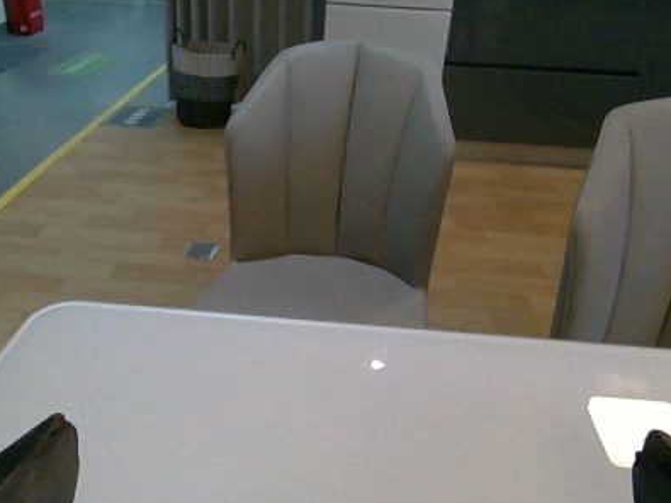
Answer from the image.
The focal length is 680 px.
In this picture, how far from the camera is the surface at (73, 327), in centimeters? I'd estimate 75.1cm.
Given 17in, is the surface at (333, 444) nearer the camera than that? No
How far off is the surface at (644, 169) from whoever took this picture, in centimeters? 115.2cm or so.
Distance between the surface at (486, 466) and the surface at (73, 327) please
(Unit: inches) Somewhere around 18.5in.
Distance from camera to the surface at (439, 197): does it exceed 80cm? Yes
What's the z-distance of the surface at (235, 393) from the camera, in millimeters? Looks like 663mm.
